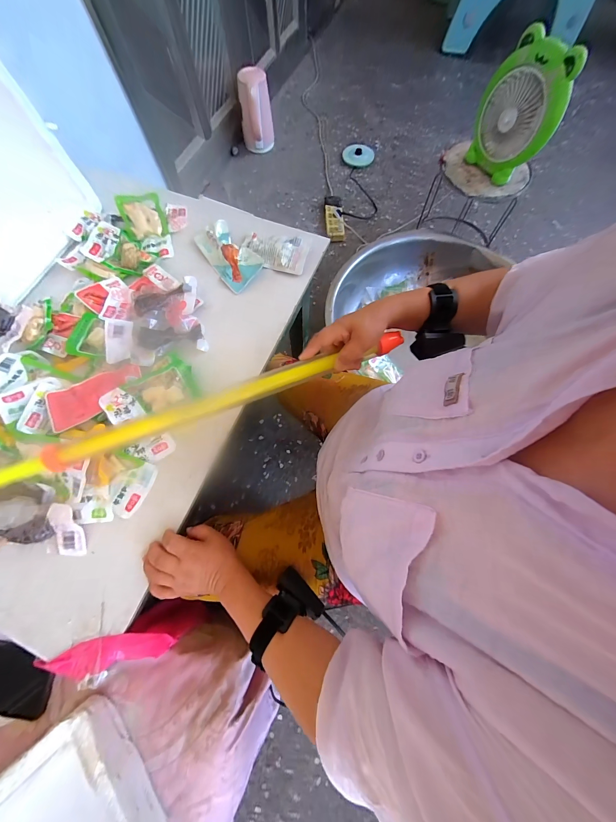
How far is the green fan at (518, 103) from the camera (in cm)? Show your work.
Opposite edges: (565, 43), (491, 183)
Physical span ≈ 44.0 cm
Span in the image = sqrt((565 - 491)^2 + (183 - 43)^2) = 158 px
Focal length ≈ 270 px
Distance from the camera = focal length * physical span / span in the image = 270 * 44.0 / 158 = 75.2 cm
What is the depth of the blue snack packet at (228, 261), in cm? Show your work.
Opposite edges: (204, 231), (252, 281)
Physical span ≈ 13.7 cm
Span in the image = sqrt((252 - 204)^2 + (281 - 231)^2) = 69 px
Distance from the camera = focal length * physical span / span in the image = 270 * 13.7 / 69 = 53.6 cm
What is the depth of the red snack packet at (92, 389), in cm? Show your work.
Opposite edges: (47, 412), (140, 375)
Physical span ≈ 15.5 cm
Span in the image = sqrt((140 - 47)^2 + (412 - 375)^2) = 100 px
Distance from the camera = focal length * physical span / span in the image = 270 * 15.5 / 100 = 41.9 cm
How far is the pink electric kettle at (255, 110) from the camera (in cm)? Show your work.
Opposite edges: (250, 66), (261, 153)
Physical span ≈ 40.0 cm
Span in the image = sqrt((261 - 250)^2 + (153 - 66)^2) = 88 px
Distance from the camera = focal length * physical span / span in the image = 270 * 40.0 / 88 = 122.7 cm
